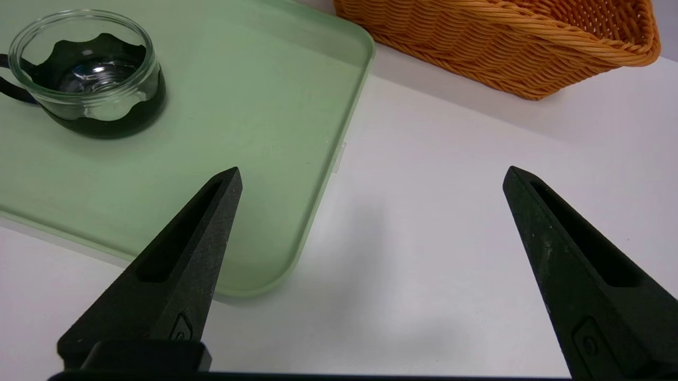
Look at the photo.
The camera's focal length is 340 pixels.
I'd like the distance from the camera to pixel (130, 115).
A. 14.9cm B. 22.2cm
B.
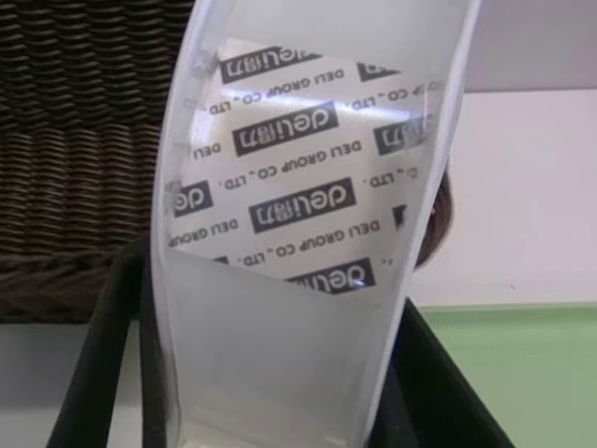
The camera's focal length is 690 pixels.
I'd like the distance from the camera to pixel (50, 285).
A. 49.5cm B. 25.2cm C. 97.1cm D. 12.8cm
B.
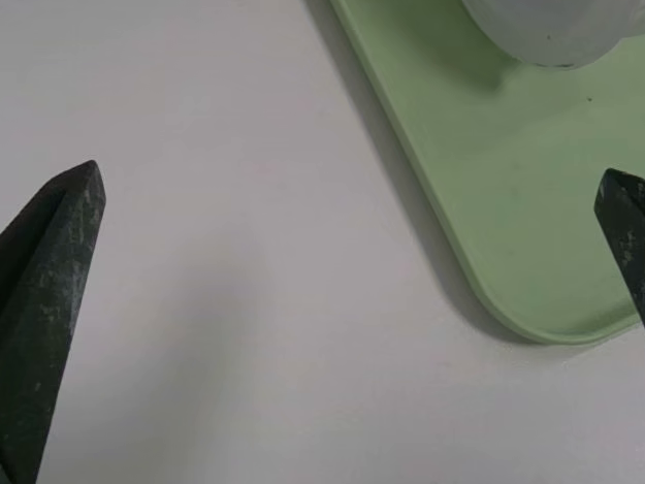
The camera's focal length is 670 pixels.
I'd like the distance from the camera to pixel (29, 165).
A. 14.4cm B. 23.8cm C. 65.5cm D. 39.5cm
B.
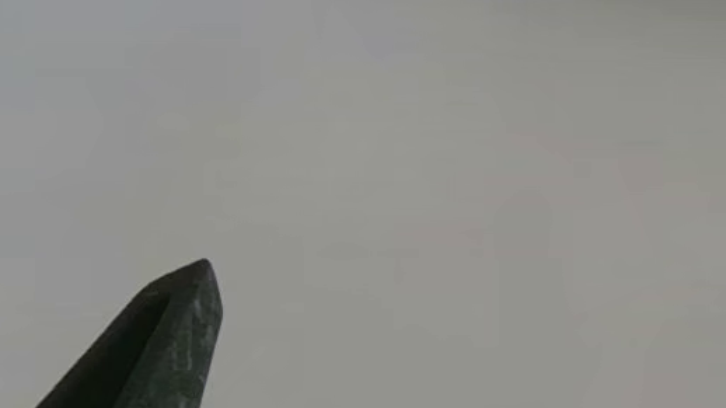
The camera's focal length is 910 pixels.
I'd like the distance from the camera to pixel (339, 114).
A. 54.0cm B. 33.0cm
B.
